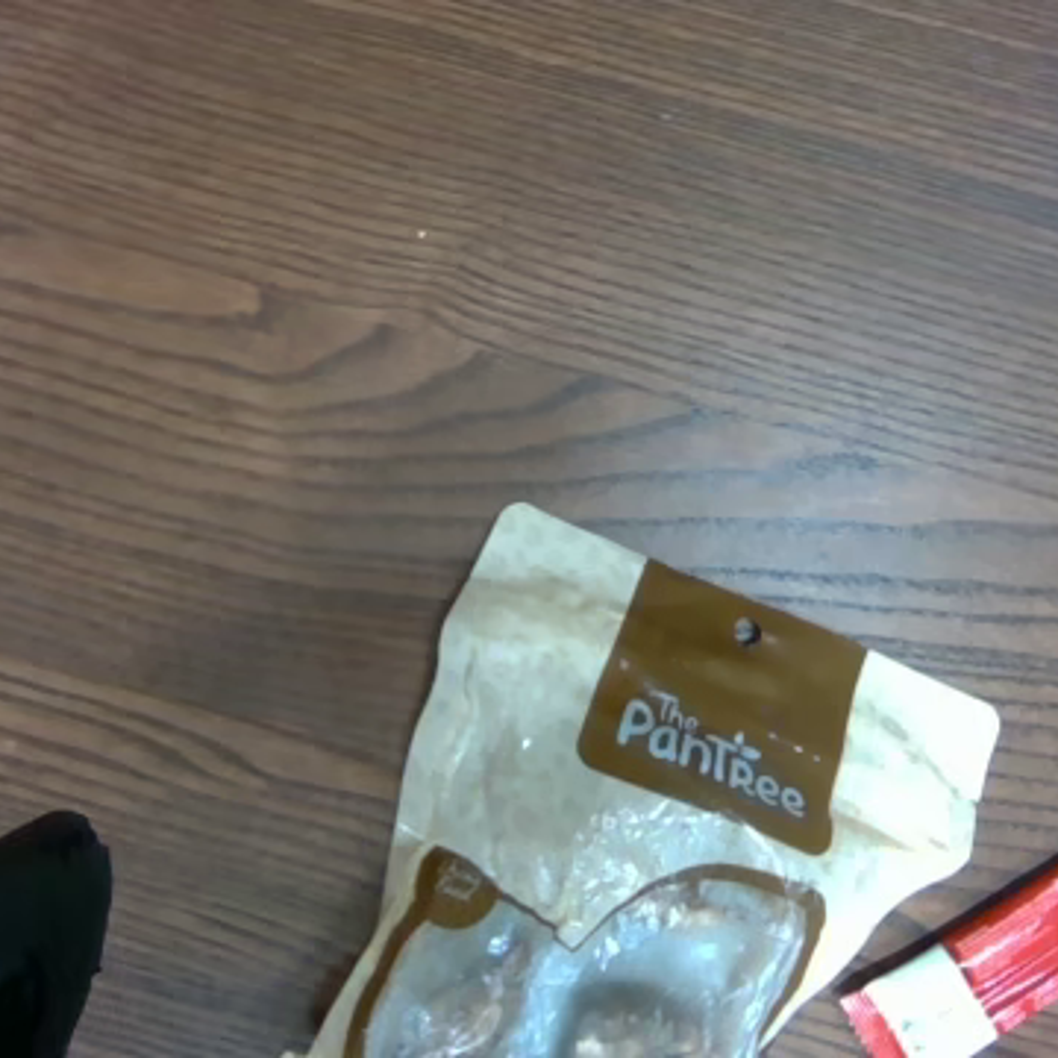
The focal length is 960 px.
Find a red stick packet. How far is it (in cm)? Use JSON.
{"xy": [1012, 956], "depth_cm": 26.6}
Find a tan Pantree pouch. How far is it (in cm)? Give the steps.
Location: (692, 789)
Edge pixels: (403, 776), (875, 923)
Size in the image = √((875 - 403)² + (923 - 776)²) = 494 px
True size ≈ 13.6 cm
Depth = focal length × true size / size in the image = 960 × 13.6 / 494 = 26.4 cm
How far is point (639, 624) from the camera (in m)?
0.267
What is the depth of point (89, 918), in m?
0.091
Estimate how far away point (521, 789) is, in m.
0.251
